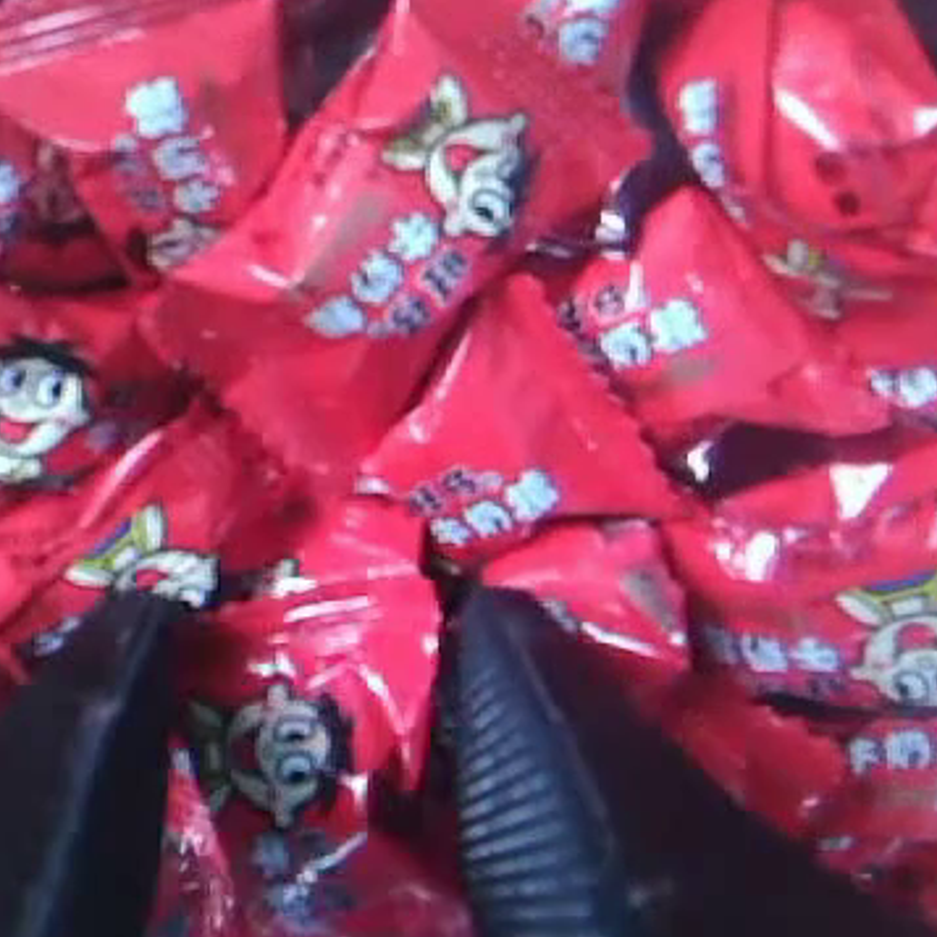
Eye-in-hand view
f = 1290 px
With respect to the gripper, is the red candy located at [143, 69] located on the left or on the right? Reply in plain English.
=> To line up with the red candy located at [143, 69], the gripper must shift left.
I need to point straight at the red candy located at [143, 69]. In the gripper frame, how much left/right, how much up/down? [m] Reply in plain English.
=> The in-plane displacement from the gripper axis to the red candy located at [143, 69] amounts to 0.014 meters to the left and 0.055 meters up.
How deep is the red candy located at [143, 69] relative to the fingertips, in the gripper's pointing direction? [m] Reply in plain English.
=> The forward distance from the fingertips along the approach axis to the red candy located at [143, 69] is 0.008 meters.
